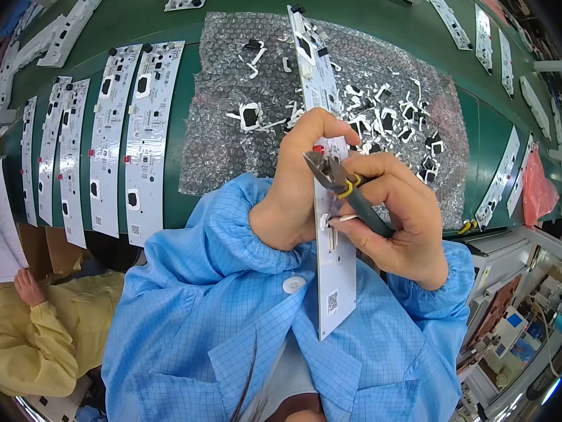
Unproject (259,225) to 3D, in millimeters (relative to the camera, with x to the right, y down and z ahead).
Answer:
(-17, 12, 169)

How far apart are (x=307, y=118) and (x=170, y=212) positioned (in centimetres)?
25.6

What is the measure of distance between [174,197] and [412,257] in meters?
0.306

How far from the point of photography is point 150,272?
0.214 meters

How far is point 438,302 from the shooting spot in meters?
0.175

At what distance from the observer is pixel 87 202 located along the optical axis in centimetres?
27.2

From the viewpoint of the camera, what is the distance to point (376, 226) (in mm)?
145

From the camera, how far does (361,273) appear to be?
0.229 metres

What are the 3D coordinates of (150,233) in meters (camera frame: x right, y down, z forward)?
(-0.212, 0.036, 0.302)

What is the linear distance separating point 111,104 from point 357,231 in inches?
15.16

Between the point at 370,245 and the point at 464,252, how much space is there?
164 mm

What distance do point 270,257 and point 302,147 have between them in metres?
0.091

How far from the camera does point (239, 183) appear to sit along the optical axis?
18.3 centimetres

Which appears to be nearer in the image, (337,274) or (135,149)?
(337,274)

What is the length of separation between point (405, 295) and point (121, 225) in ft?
1.474

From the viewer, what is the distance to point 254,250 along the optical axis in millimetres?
170

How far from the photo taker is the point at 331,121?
0.462ft

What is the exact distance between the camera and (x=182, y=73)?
24.0 centimetres

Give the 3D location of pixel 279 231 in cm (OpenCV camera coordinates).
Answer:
(-0.1, 1.6, 16.9)
